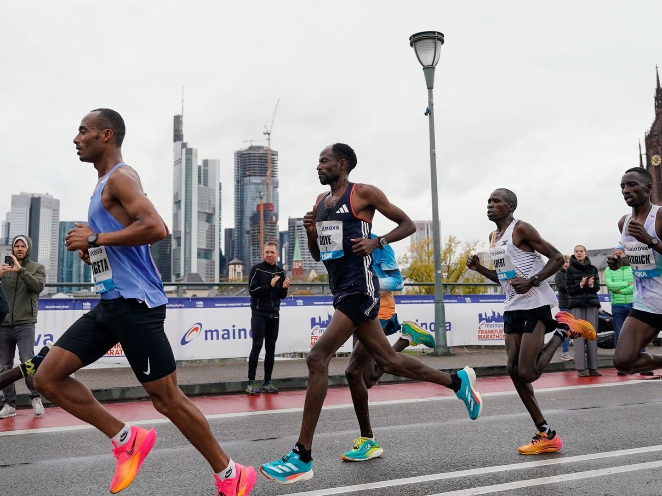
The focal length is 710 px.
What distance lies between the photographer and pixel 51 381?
375cm

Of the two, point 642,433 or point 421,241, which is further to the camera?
point 421,241

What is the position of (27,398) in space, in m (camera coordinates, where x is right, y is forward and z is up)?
(-3.77, 8.67, -1.88)

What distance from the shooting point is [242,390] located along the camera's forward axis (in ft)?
33.2

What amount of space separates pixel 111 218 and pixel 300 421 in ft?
13.7

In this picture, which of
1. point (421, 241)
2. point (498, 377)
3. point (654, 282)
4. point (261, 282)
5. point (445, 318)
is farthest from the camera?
point (421, 241)

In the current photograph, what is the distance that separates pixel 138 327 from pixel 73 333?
395 mm

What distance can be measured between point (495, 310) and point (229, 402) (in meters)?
8.58

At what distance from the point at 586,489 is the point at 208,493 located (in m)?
2.34

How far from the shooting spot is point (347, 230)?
516 cm

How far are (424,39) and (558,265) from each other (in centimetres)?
1000

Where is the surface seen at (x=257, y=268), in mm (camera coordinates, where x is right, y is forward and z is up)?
(-1052, 10077, -300)

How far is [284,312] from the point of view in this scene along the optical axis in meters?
13.7

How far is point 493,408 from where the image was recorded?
8169mm

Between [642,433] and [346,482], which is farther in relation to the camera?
[642,433]

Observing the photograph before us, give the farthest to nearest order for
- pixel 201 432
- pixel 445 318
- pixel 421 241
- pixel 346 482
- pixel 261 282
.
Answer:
1. pixel 421 241
2. pixel 445 318
3. pixel 261 282
4. pixel 346 482
5. pixel 201 432

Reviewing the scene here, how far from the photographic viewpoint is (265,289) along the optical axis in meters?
9.92

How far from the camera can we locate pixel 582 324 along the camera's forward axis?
6397 millimetres

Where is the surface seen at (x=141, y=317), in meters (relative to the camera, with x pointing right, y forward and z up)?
(-1.04, 3.83, -0.38)

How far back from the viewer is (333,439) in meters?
6.17

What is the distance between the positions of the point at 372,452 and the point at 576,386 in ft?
19.4

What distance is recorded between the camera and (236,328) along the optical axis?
13068 millimetres

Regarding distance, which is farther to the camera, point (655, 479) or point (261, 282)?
point (261, 282)
